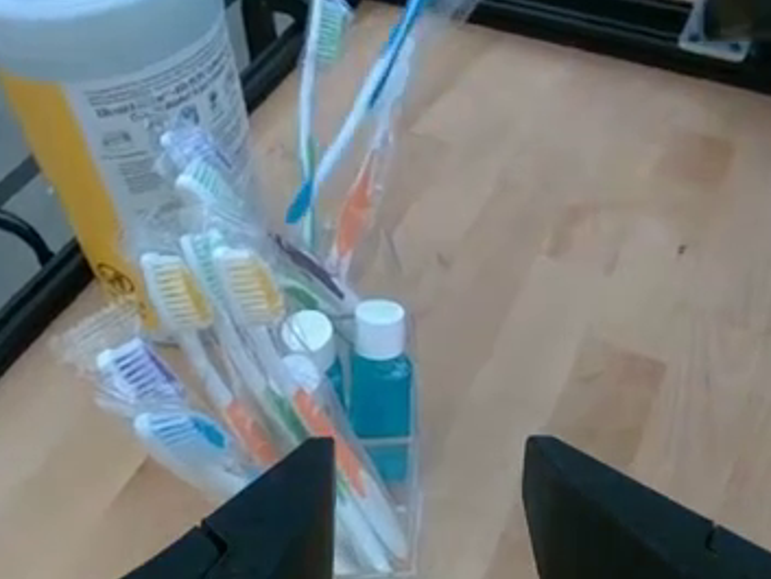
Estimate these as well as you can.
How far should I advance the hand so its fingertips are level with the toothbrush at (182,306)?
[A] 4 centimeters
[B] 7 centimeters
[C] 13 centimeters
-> C
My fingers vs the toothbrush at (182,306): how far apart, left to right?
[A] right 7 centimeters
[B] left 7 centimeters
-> B
